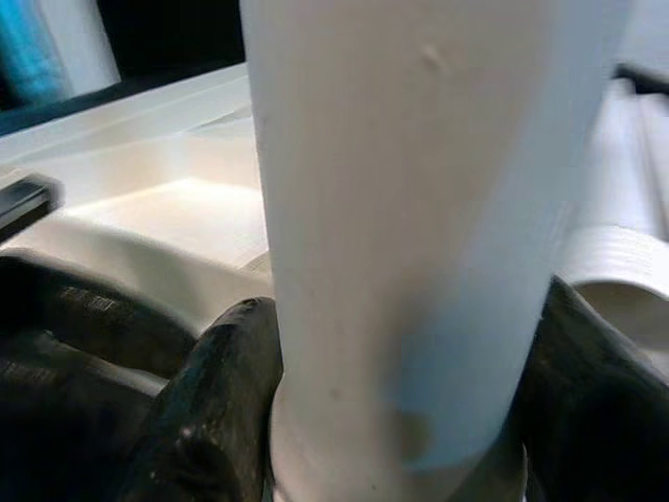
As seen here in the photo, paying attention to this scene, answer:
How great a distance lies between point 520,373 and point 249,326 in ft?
0.141

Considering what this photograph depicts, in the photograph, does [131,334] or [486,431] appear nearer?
[486,431]

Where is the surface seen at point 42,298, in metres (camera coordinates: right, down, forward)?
(-0.080, 0.015, 0.116)

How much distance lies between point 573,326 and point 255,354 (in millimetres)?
48

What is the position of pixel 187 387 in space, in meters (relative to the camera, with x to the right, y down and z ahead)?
(-0.021, 0.021, 0.061)

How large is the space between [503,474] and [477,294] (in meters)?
0.030

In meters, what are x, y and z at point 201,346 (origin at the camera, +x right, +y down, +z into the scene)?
(-0.022, 0.017, 0.069)

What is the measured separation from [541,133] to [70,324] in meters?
0.126

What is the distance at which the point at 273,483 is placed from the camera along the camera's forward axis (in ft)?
0.211

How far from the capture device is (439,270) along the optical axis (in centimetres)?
4.9

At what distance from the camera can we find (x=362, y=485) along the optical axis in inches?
2.32

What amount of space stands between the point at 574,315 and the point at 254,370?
4.9 cm

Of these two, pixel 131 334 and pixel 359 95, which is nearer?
pixel 359 95

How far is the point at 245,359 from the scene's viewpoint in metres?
0.067

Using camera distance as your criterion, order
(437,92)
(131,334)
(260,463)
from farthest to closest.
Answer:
(131,334) → (260,463) → (437,92)

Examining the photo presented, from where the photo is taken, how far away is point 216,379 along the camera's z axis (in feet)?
0.204

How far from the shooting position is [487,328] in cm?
5.1

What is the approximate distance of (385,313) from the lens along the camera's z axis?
0.050 meters

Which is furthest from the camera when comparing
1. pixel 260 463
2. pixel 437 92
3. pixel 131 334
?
pixel 131 334

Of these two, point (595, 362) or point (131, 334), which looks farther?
point (131, 334)

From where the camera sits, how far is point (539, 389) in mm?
60

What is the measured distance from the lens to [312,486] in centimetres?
6.2
